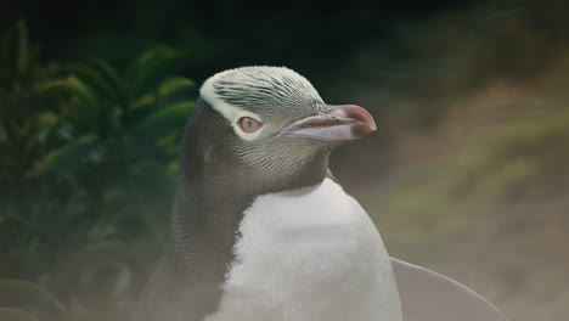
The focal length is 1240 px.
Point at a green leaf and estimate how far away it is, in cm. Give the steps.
Location: (65, 157)
Opposite edges: (28, 175), (96, 139)
Apparent size = sqrt((96 - 28)**2 + (175 - 139)**2) = 77 px
Physical size ~ 7.0 cm
Distance from the camera = focal length * physical size / apparent size = 1240 * 7.0 / 77 = 112.7 cm
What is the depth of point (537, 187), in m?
1.094
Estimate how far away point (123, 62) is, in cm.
113.7
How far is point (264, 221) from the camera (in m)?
0.879
